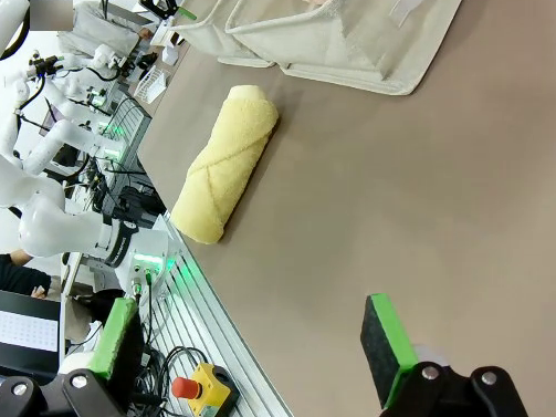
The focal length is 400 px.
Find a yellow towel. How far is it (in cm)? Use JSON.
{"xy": [226, 163], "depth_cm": 52.7}
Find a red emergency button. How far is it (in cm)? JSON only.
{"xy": [195, 386], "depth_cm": 62.3}
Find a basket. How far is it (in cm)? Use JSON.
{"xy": [369, 40], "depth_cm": 33.1}
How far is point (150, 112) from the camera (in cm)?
196.8
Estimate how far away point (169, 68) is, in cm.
198.0
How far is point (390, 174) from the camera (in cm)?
36.2
